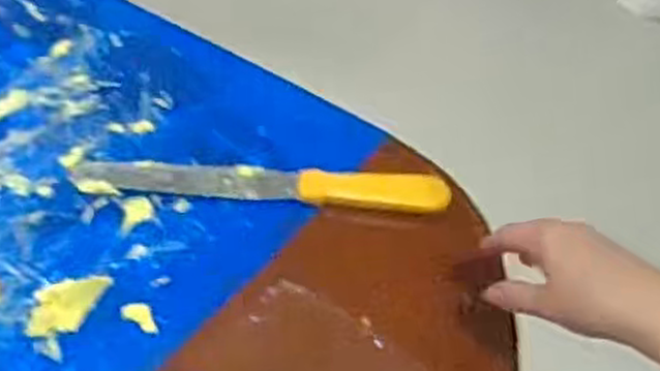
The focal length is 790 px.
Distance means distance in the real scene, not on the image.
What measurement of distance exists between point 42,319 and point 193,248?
0.133 m

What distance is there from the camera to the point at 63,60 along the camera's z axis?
0.764 m

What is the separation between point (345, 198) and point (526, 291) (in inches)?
8.33

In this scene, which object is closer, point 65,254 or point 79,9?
point 65,254

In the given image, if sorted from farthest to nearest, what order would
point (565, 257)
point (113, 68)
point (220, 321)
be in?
1. point (113, 68)
2. point (220, 321)
3. point (565, 257)

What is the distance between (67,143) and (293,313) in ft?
0.859

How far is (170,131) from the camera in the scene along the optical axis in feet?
2.371

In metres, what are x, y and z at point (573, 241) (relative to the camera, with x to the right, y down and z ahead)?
(0.148, 0.034, 0.500)

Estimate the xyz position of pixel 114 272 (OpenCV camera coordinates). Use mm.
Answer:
(-177, 71, 636)

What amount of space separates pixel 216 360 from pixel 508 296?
0.744 ft

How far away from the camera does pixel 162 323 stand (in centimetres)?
61.8

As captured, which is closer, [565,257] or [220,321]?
[565,257]

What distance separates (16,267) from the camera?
2.064 ft

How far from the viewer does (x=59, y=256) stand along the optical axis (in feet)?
2.102

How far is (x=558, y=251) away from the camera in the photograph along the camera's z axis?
0.502m

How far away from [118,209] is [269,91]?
190 millimetres

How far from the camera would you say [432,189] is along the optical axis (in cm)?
70.1

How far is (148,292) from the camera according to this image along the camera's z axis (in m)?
0.628

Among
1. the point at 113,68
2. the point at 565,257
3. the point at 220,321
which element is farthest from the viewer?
the point at 113,68

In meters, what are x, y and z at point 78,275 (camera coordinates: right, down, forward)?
(-0.206, 0.073, 0.630)

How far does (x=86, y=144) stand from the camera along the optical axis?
2.321 ft
